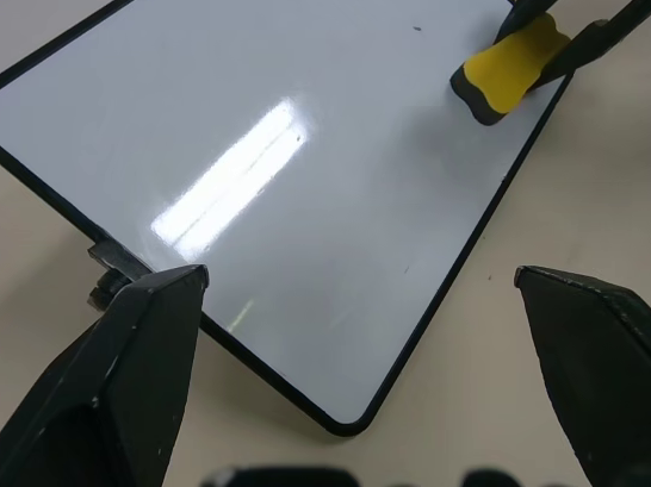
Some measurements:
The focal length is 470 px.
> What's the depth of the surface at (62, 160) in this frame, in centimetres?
17.3 cm.
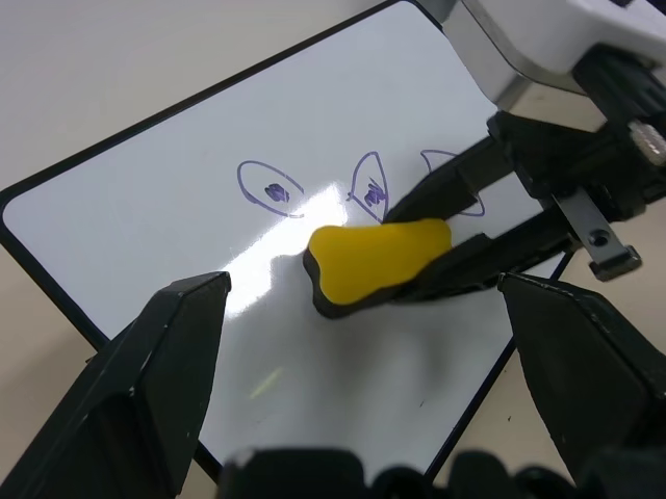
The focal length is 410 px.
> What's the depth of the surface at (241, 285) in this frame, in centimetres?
16.9 cm.
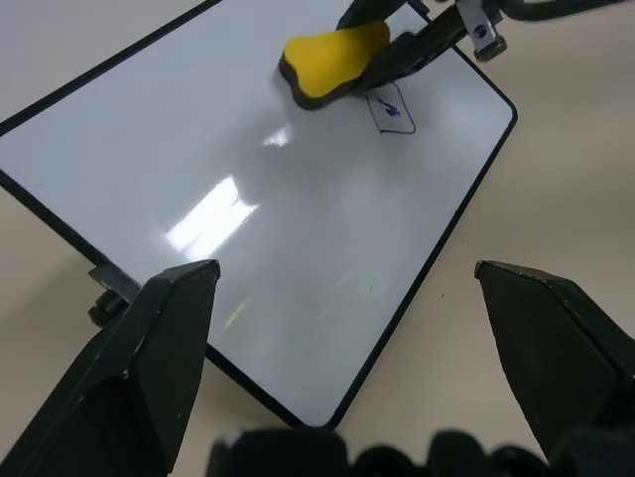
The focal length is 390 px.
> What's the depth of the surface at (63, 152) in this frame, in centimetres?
16.7 cm.
